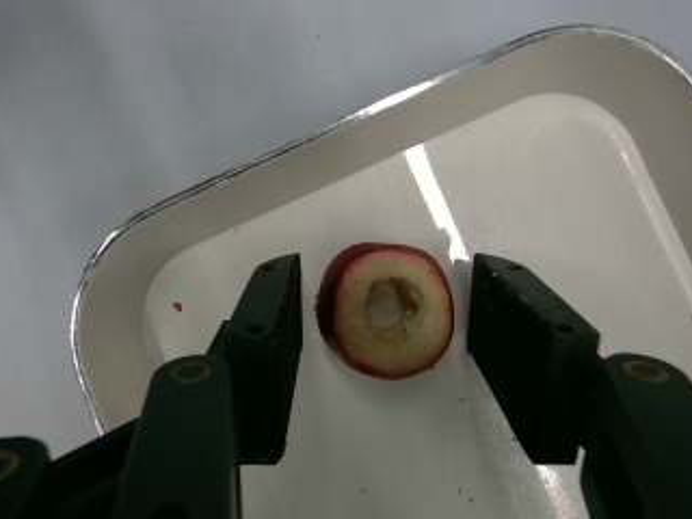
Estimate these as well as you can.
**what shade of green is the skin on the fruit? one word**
Red

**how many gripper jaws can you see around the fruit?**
Two jaws

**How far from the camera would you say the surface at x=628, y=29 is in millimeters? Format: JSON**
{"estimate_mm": 118}

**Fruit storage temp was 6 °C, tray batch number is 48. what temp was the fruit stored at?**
The fruit was stored at 6 °C.

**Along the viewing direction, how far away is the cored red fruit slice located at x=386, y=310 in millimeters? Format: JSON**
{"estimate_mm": 103}

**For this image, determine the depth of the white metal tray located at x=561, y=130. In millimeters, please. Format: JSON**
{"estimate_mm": 116}

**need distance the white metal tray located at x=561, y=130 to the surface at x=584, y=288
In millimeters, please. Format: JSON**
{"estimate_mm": 40}

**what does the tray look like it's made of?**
It looks like enamel-coated metal.

